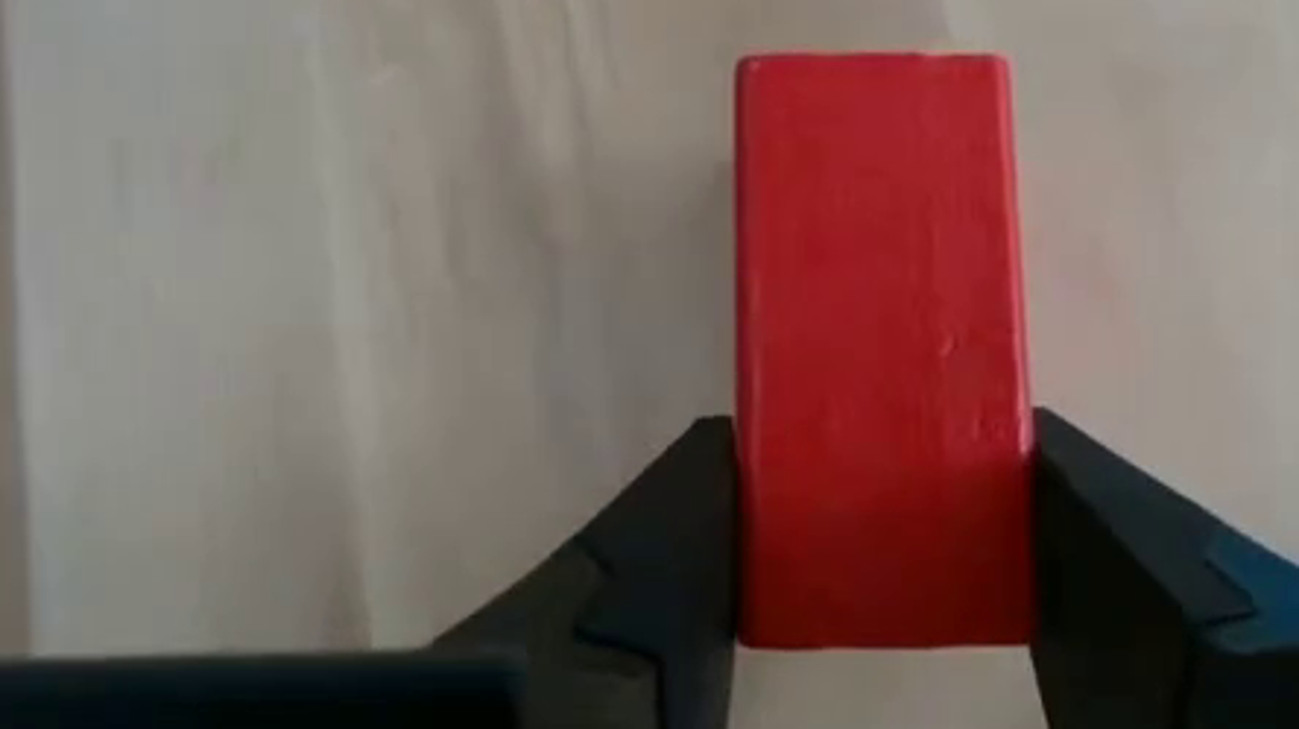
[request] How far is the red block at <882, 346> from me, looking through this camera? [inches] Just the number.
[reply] 3.7
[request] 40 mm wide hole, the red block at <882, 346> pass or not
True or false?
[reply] True
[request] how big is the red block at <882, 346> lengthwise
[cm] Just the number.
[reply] 5.9
